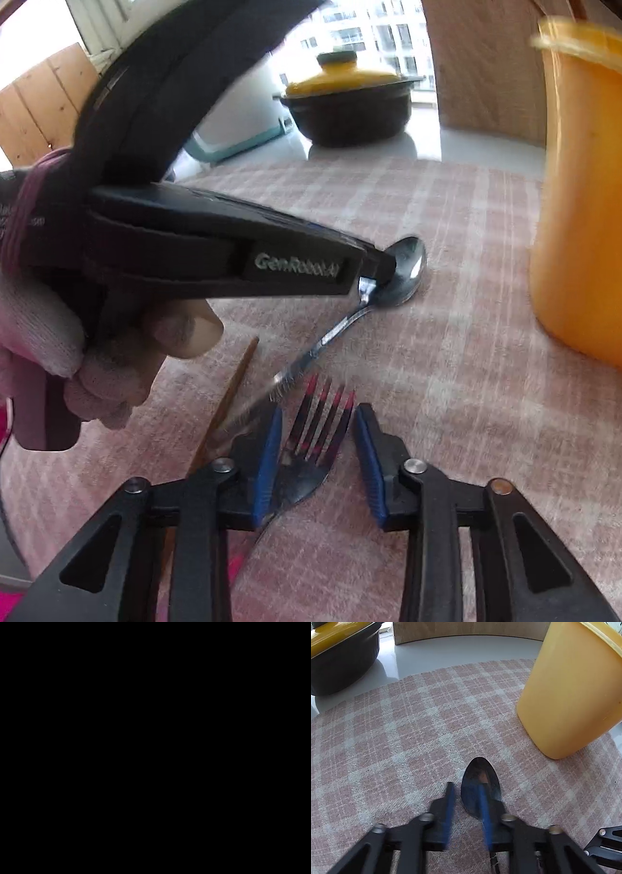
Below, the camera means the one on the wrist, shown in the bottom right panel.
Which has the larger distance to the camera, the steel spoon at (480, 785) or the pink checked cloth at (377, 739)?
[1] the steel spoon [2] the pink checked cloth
[2] the pink checked cloth
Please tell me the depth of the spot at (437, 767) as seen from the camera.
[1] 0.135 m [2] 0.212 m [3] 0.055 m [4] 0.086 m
[1] 0.135 m
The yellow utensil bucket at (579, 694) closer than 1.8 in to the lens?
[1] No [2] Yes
[1] No
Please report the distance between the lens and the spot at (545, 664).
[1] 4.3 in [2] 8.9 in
[1] 4.3 in
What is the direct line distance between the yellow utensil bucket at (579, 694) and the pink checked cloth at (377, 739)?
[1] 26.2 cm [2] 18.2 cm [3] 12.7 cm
[2] 18.2 cm
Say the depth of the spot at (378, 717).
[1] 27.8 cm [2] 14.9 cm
[2] 14.9 cm
